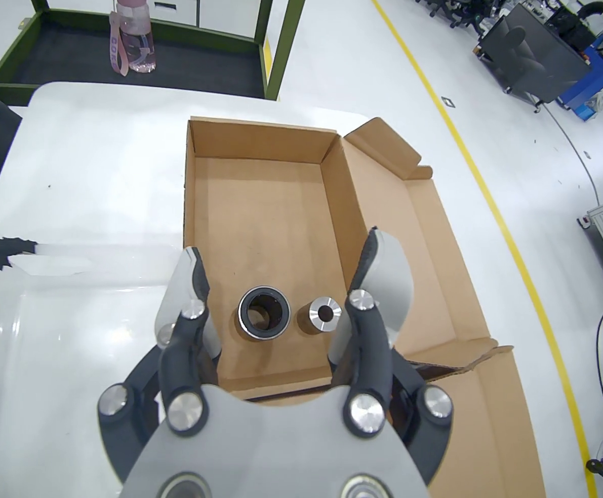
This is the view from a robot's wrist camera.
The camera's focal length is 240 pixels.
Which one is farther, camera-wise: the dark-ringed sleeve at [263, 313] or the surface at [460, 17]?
surface at [460, 17]

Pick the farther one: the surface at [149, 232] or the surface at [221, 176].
surface at [221, 176]

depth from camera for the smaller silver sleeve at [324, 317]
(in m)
0.278

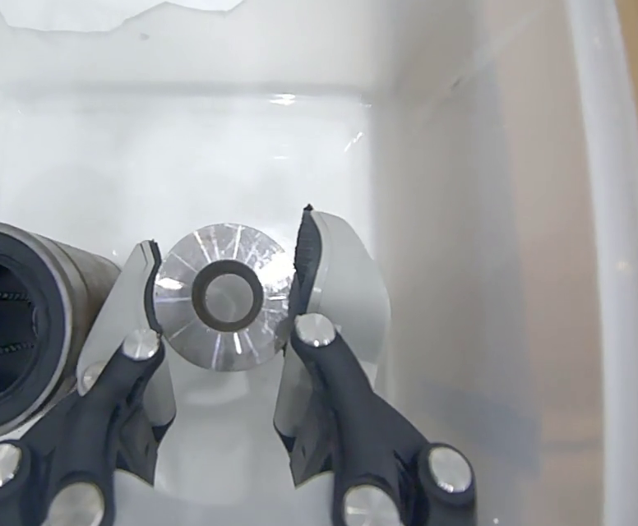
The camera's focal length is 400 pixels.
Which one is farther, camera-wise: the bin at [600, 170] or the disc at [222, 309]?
disc

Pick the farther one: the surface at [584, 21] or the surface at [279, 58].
surface at [279, 58]

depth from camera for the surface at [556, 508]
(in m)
0.084

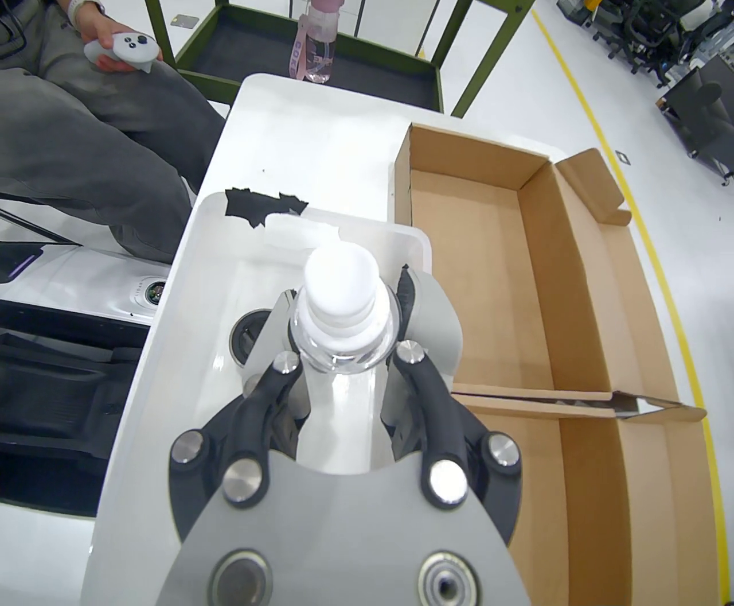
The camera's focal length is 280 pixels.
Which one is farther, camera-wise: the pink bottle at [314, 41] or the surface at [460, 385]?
pink bottle at [314, 41]

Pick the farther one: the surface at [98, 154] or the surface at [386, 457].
surface at [98, 154]

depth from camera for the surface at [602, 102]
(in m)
2.010

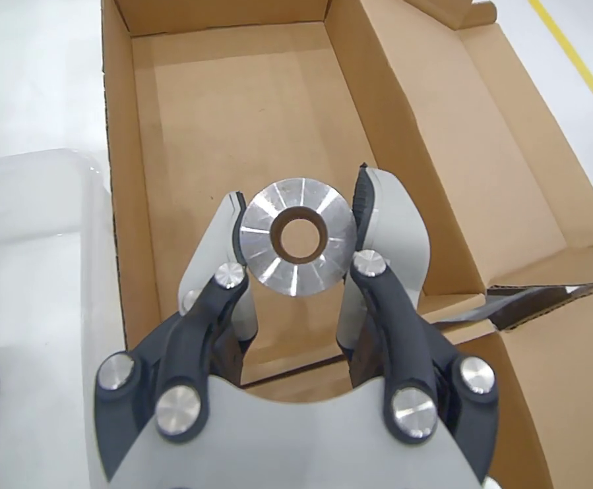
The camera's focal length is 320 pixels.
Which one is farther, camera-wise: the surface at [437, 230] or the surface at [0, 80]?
surface at [0, 80]

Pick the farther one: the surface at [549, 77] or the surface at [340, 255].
surface at [549, 77]

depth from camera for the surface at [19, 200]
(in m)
0.189

